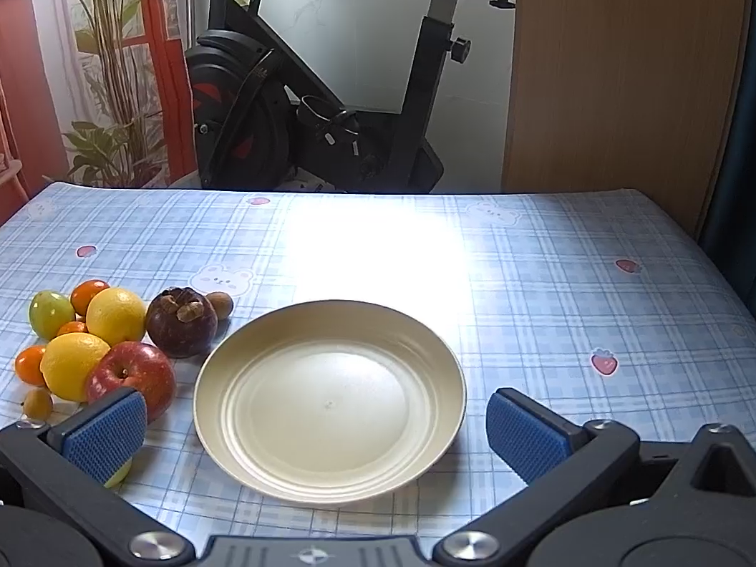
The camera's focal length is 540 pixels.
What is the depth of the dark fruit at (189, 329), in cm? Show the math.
Real span: about 5.9 cm
Endpoints: (155, 298), (208, 346)
Span in the image = sqrt((208 - 155)^2 + (346 - 298)^2) = 72 px
Depth = focal length * real span / span in the image = 540 * 5.9 / 72 = 44.2 cm
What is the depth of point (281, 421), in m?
0.381
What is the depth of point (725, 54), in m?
0.478
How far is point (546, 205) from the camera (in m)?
0.628
